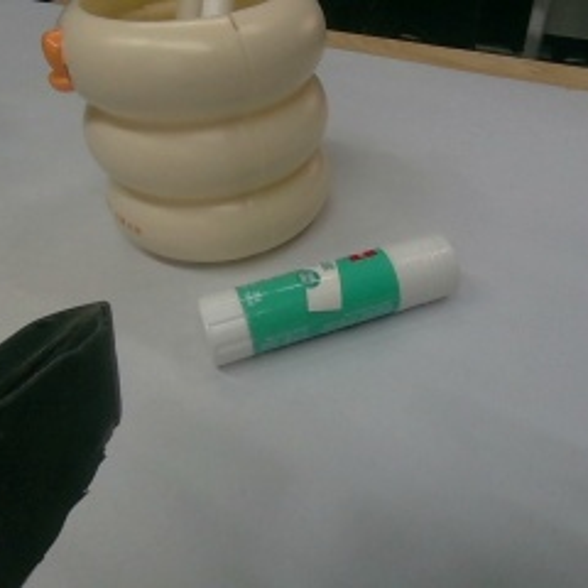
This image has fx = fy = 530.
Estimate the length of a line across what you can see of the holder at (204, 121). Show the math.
True size ~ 9.3 cm
Opposite edges: (84, 132), (322, 132)
Size in the image = 322 - 84 = 238 px
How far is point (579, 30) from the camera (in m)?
1.527
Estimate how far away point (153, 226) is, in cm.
21.8
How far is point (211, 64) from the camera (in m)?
0.173
